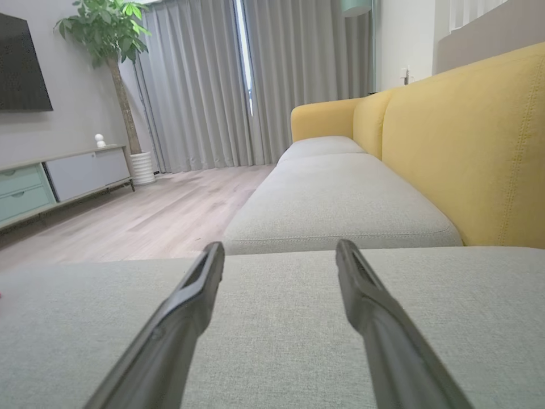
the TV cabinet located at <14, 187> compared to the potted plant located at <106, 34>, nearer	the TV cabinet
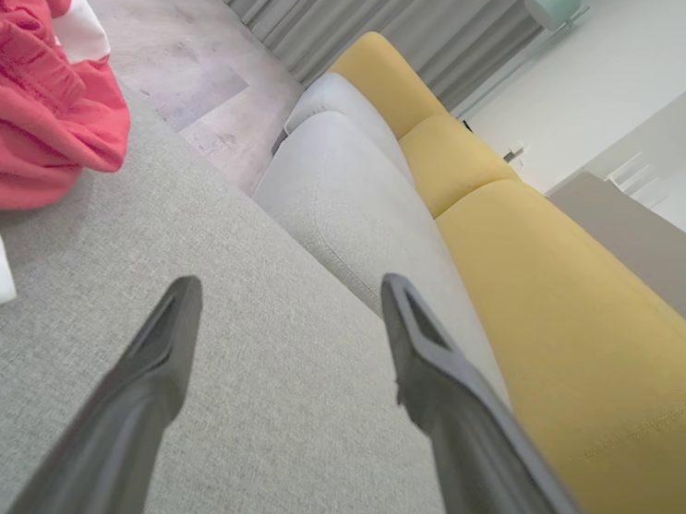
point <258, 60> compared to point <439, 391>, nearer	point <439, 391>
